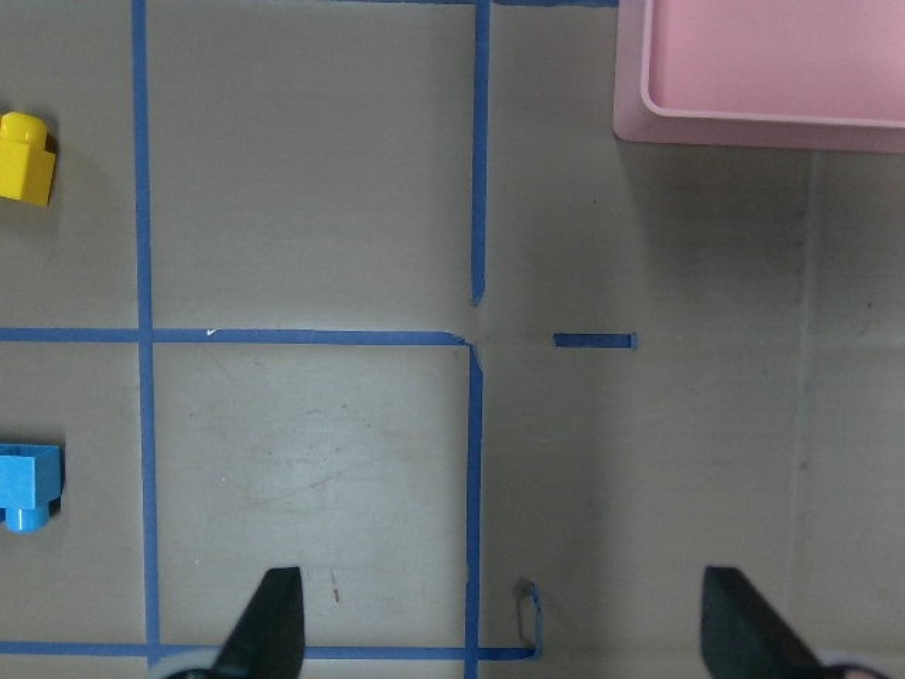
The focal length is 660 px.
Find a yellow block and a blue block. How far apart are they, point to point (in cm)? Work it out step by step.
Yellow block: pixel (26, 154), depth ≈ 43.5 cm
Blue block: pixel (28, 487), depth ≈ 45.3 cm
Offset across the image ≈ 22.6 cm
Depth offset = 45.3 − 43.5 = 1.8 cm
Distance = √(offset across the image² + depth offset²) = √(22.6² + 1.8²) = 22.7 cm
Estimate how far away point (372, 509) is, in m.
0.49
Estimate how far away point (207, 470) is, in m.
0.48
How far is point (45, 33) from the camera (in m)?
0.46
